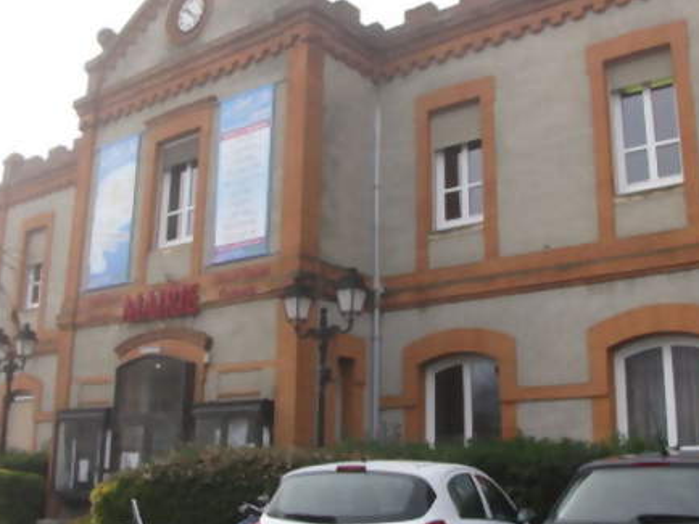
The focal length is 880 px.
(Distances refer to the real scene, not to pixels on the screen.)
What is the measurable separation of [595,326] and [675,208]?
75.4 inches

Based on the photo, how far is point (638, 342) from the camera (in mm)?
11967

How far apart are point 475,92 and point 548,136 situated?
1580 millimetres

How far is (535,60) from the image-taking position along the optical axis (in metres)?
13.8

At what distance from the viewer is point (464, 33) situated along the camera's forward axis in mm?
14663

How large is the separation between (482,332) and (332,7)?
613 cm

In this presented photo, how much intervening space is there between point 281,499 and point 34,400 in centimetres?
1466

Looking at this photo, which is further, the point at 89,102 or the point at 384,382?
the point at 89,102

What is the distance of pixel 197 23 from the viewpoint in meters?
16.7

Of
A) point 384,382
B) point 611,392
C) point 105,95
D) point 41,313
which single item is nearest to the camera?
point 611,392

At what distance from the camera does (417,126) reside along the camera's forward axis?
1492cm

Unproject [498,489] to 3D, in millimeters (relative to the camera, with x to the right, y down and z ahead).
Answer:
(1400, 2135, 8323)

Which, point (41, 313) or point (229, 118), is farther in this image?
point (41, 313)

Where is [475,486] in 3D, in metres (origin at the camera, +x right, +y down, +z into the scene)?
(1.12, 1.98, 7.82)

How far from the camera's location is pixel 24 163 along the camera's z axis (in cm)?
2334

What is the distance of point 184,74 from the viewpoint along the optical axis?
1646cm

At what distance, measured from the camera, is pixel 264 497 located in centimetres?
943

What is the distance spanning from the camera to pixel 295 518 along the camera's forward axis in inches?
271

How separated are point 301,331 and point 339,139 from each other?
11.7ft

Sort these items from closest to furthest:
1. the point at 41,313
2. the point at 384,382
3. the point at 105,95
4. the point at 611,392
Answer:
the point at 611,392
the point at 384,382
the point at 105,95
the point at 41,313

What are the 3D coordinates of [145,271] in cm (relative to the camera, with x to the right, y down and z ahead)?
(-369, 17, 1597)

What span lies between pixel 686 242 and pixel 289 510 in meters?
7.13

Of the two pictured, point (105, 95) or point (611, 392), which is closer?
point (611, 392)
